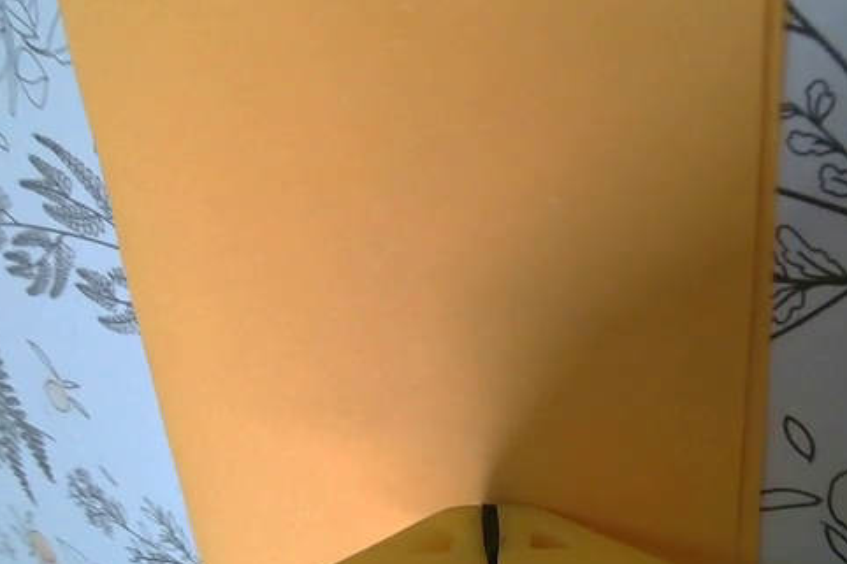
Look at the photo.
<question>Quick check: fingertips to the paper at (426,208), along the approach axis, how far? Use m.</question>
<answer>0.008 meters more.</answer>
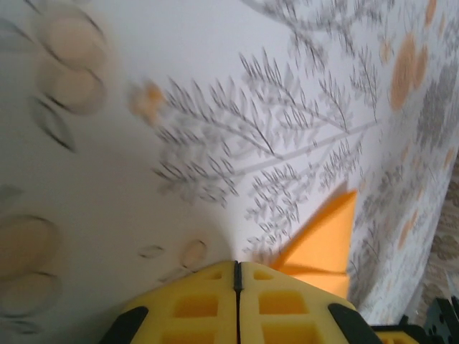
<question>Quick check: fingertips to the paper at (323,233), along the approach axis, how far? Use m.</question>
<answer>0.044 meters more.</answer>
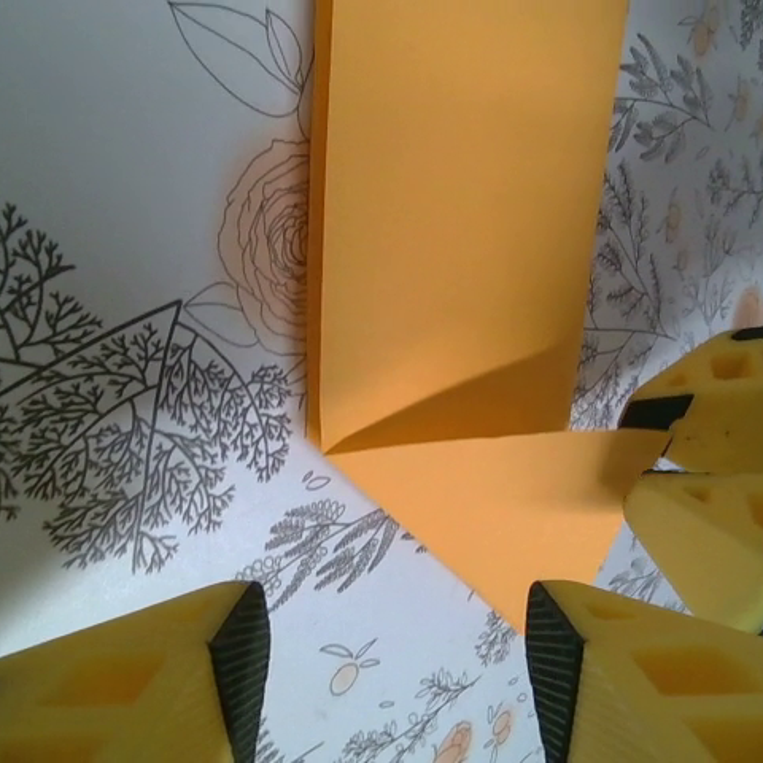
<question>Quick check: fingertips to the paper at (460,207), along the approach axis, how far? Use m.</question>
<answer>0.073 meters more.</answer>
